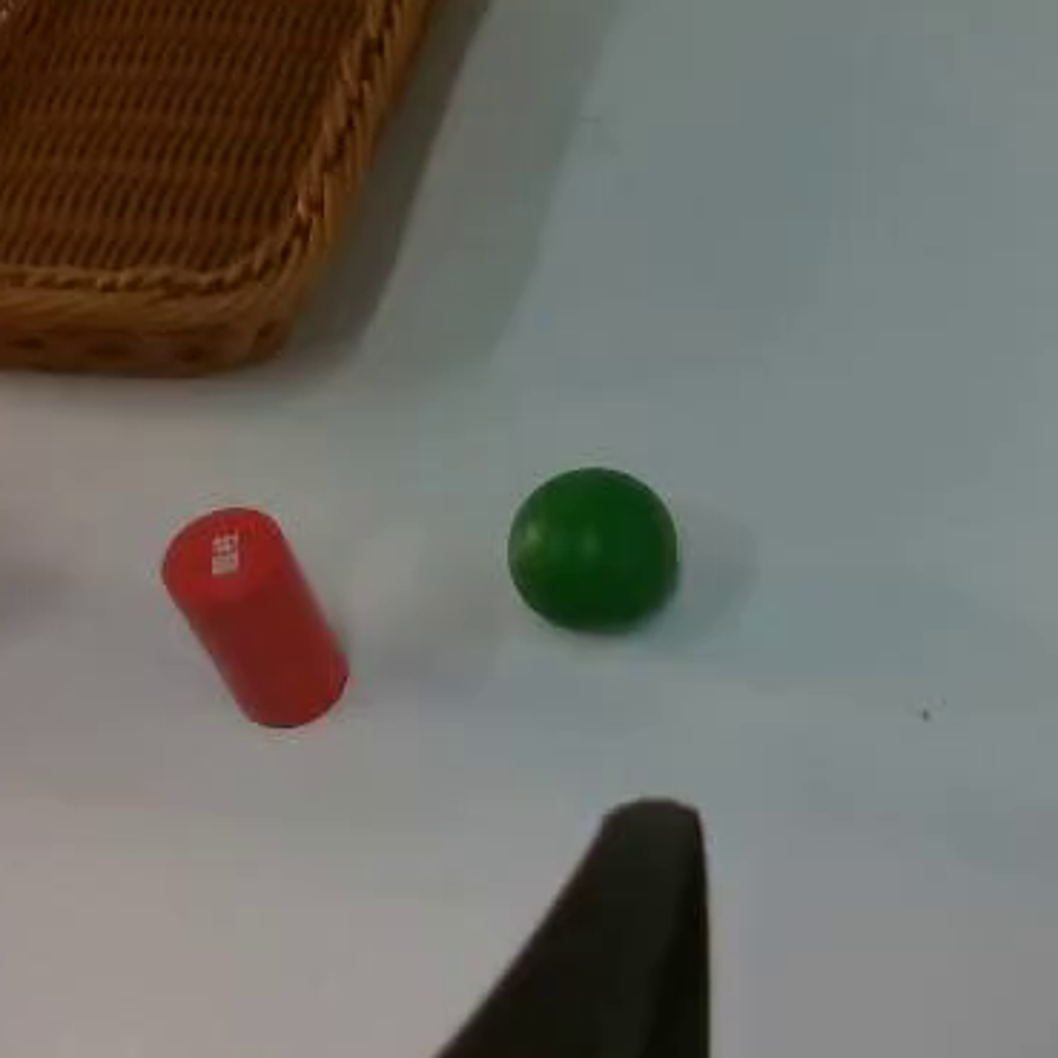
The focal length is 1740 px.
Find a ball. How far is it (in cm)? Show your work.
Pixel: (589, 551)
Opposite edges: (508, 551), (678, 551)
Size in pixels = 678 − 508 = 170 px
Physical size ≈ 4.3 cm
Distance = focal length × physical size / size in pixels = 1740 × 4.3 / 170 = 44.0 cm
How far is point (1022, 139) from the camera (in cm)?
58.2
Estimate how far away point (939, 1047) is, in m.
0.390
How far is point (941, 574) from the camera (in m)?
0.471
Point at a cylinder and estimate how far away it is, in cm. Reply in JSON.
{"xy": [256, 617], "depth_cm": 41.5}
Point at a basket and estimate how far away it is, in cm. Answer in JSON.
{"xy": [156, 32], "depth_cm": 63.0}
